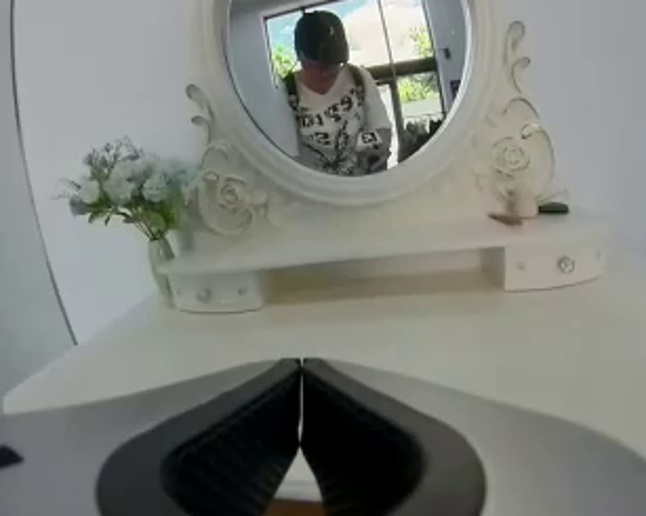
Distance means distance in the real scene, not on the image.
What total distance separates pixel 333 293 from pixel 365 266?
0.247 ft

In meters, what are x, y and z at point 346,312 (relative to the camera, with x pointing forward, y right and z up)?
(0.499, 0.036, -0.085)

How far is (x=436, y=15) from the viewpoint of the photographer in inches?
17.00

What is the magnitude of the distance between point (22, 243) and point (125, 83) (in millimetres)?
581

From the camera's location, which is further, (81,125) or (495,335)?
(81,125)

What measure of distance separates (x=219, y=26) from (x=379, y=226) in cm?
47.1

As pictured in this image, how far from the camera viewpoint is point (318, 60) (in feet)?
1.604

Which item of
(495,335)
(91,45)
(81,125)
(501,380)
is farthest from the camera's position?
(81,125)

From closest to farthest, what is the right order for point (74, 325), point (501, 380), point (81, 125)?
point (501, 380) < point (81, 125) < point (74, 325)

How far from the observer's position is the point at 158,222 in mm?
548

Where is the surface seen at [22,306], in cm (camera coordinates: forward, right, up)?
(69.6, -84.0, -17.4)

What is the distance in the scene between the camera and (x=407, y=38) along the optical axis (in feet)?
1.496

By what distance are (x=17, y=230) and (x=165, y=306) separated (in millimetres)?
574

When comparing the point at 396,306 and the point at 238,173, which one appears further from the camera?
the point at 238,173

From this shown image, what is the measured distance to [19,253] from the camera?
0.689 metres

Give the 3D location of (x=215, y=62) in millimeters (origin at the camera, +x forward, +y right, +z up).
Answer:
(482, -192, 347)

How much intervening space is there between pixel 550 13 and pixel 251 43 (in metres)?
0.537

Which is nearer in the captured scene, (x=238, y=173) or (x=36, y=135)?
(x=238, y=173)

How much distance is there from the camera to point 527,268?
16.84 inches

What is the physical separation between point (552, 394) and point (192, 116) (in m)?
0.671

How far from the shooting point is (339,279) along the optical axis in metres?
0.587

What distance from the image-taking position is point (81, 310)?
0.802 metres

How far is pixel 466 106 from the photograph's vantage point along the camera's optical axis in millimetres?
460
